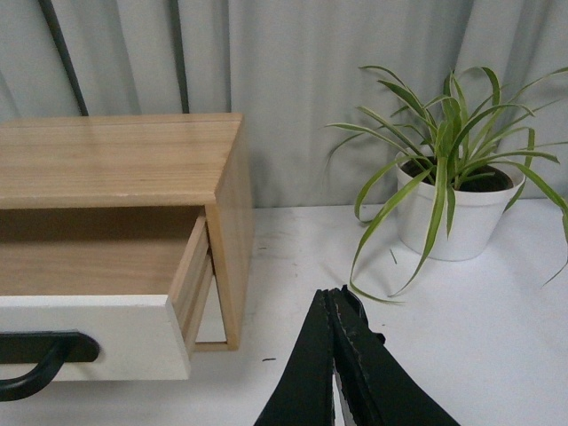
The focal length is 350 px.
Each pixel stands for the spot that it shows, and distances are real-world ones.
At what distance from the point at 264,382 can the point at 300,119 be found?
410 mm

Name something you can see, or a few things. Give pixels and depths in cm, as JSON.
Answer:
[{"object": "drawer", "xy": [98, 337], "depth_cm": 22.4}, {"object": "handle", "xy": [33, 356], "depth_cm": 22.6}]

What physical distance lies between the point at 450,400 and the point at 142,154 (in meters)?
0.42

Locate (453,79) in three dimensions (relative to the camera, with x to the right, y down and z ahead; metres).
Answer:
(0.264, -0.215, 0.546)

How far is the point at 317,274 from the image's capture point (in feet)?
1.77

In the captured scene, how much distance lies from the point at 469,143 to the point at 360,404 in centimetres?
56.3

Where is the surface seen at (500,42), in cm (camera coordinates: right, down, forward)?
(32.0, -25.9, 51.6)

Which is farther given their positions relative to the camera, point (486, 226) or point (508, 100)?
point (508, 100)

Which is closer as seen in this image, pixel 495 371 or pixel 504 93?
pixel 495 371

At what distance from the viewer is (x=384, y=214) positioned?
479mm

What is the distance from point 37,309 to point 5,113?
0.53m

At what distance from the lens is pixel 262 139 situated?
0.62m

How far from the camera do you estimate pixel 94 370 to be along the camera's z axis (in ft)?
0.79

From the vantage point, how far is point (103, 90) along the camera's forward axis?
0.56 metres

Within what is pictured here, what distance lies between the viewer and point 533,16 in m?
0.51

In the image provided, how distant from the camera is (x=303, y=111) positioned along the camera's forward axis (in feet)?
1.94

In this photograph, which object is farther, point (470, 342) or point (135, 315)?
point (470, 342)

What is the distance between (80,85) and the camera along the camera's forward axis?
54.6cm
